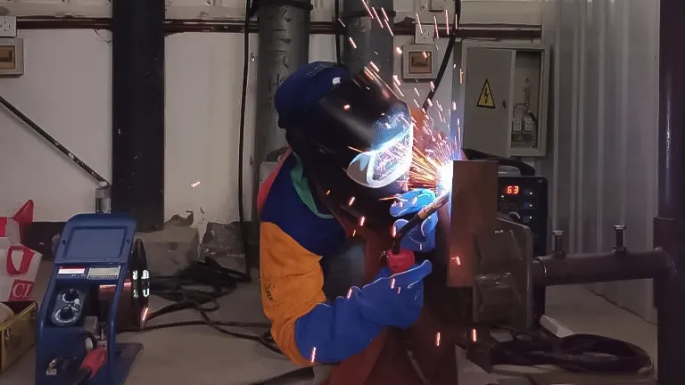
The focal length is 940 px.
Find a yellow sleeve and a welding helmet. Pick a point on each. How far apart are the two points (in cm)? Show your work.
Yellow sleeve: at (288, 286), depth ≈ 224.7 cm
Welding helmet: at (349, 135), depth ≈ 209.8 cm
Offset across the image ≈ 38.1 cm
Depth offset = 224.7 - 209.8 = 14.9 cm
Distance = √(offset across the image² + depth offset²) = √(38.1² + 14.9²) = 40.9 cm
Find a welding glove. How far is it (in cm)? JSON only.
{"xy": [362, 315], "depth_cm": 215.3}
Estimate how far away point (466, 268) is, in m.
1.805
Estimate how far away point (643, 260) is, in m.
2.038
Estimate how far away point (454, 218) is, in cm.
181.8
